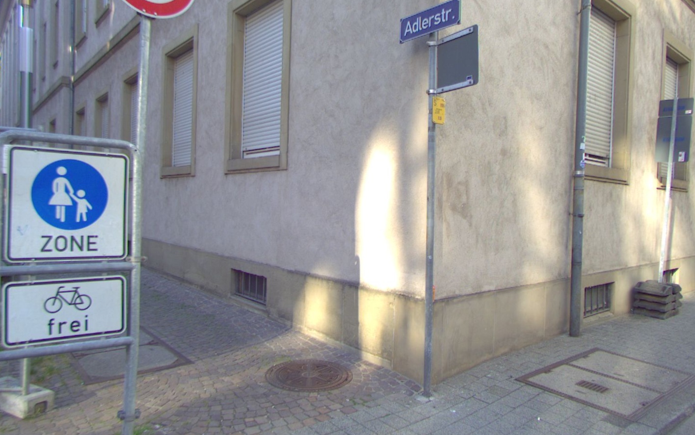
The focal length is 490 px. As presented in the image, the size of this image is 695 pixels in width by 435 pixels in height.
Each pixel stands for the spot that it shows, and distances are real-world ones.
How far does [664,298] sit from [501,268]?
142 inches

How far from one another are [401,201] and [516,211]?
1.35 metres

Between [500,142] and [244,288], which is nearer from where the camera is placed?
[500,142]

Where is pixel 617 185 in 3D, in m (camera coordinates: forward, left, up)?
(6.64, -3.61, 0.42)

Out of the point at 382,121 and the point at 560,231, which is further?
the point at 560,231

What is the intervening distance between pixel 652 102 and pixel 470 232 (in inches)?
193

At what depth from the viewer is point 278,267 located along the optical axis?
591 cm

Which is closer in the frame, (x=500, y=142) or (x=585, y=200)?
(x=500, y=142)

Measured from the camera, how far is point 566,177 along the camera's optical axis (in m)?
5.66

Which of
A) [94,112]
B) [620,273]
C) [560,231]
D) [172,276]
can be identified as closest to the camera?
[560,231]

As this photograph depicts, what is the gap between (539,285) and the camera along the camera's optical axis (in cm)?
527

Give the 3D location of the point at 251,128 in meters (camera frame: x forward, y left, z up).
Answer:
(6.86, 1.37, 1.22)

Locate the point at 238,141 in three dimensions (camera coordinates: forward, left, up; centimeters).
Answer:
(697, 158, 106)

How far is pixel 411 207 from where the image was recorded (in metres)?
4.29

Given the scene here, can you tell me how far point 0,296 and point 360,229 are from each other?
5694 mm

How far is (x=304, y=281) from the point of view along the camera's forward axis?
5.48 metres

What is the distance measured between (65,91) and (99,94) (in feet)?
12.4

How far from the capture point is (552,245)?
5.47 m

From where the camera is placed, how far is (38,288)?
761 cm

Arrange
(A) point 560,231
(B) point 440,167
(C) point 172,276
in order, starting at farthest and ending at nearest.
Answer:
(C) point 172,276 > (A) point 560,231 > (B) point 440,167

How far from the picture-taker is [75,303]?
22.8ft

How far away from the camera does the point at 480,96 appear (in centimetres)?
446

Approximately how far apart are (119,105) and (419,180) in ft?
31.9
